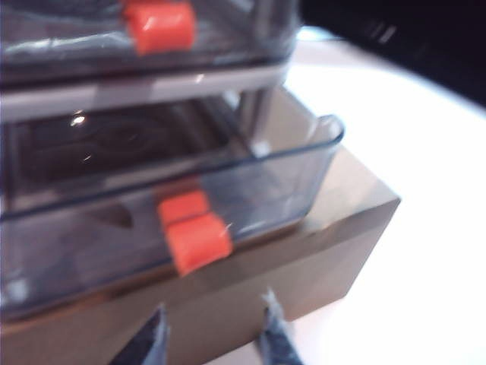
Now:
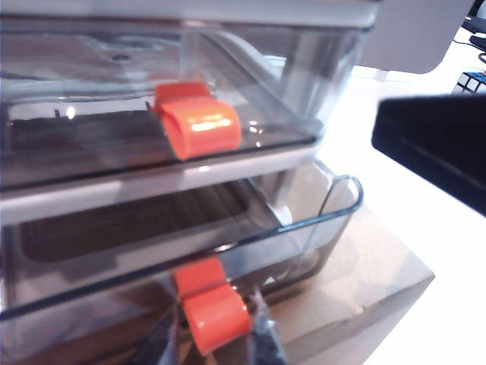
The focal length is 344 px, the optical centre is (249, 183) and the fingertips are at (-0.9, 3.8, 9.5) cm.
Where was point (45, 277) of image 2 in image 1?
[40, 193]
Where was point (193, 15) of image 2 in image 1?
out of view
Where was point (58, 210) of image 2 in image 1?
[42, 111]
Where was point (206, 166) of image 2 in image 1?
[171, 77]
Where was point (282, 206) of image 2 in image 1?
[260, 139]
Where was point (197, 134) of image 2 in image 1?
[153, 31]
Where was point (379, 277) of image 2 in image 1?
[348, 199]
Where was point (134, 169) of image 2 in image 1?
[107, 76]
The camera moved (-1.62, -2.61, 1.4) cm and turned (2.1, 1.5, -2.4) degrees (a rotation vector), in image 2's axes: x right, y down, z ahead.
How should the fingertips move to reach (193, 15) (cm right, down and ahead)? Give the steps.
Match in image 1: out of view, so can't triangulate
Depth by eye: about 7.7 cm
Right of the camera = (x - centre x) * depth / focal length = (193 - 249) * 7.7 / 344 = -1.3 cm
Down from the camera = (y - centre y) * depth / focal length = (15 - 183) * 7.7 / 344 = -3.8 cm
From the fingertips = (right, down, depth) - fingertips = (-1.3, -3.8, 7.7) - (-0.9, 3.8, 9.5) = (-0.4, -7.6, -1.8) cm
Between the fingers? no
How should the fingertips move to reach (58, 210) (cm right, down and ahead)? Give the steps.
Match in image 1: (42, 111)
Lens distortion: small
Corrected for the turn = (42, 111) rotated by (-2.1, -1.5, 2.4) degrees = (34, 114)
Parallax in y = 114 - 210 = -96 px
Pixels from centre = 114 - 183 = -69 px
Depth = (focal length * move down - pixels from centre * move ahead) / parallax = (344 * (-2.61) - (-69) * 1.4) / (-96) = (-897.84 - (-96.6)) / (-96) = -801.24 / (-96) = 8.3 cm
Right of the camera = (x - centre x) * depth / focal length = (58 - 249) * 8.3 / 344 = -4.6 cm
Down from the camera = (y - centre y) * depth / focal length = (210 - 183) * 8.3 / 344 = 0.7 cm
From the fingertips = (right, down, depth) - fingertips = (-4.6, 0.7, 8.3) - (-0.9, 3.8, 9.5) = (-3.7, -3.1, -1.2) cm
Between the fingers? no
